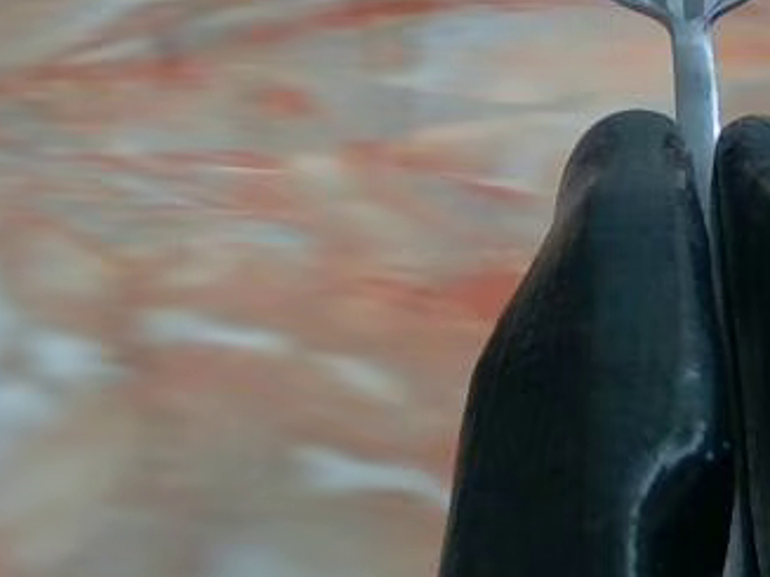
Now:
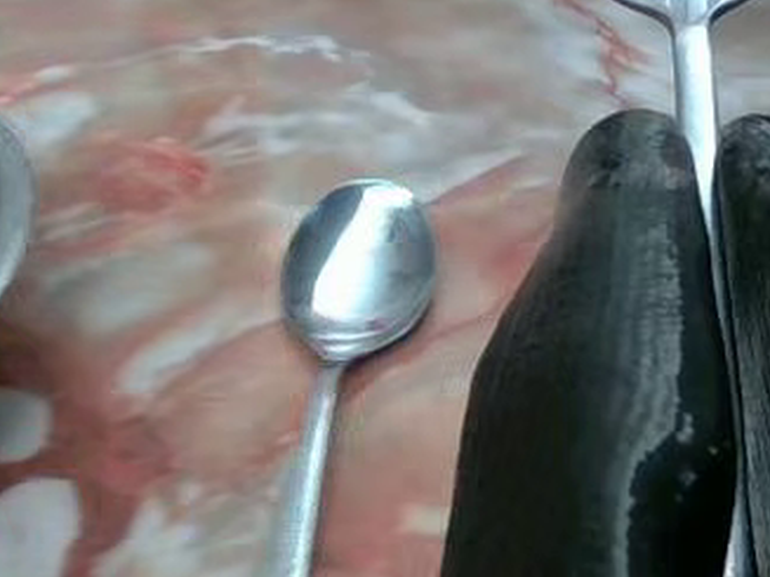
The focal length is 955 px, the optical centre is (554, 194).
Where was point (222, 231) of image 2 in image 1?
out of view
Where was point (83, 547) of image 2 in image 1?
out of view
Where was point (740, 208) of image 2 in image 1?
on the gripper
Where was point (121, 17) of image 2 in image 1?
hidden
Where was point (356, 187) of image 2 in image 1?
out of view
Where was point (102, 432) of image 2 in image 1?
out of view
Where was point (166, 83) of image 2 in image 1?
out of view
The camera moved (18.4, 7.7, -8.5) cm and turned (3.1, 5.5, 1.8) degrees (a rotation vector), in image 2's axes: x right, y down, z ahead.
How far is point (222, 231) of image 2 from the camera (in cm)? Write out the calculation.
Match in image 1: out of view, so can't triangulate
Depth by eye ≈ 25.8 cm
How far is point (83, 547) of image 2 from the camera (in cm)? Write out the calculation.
Match in image 1: out of view, so can't triangulate
Depth by eye ≈ 17.5 cm
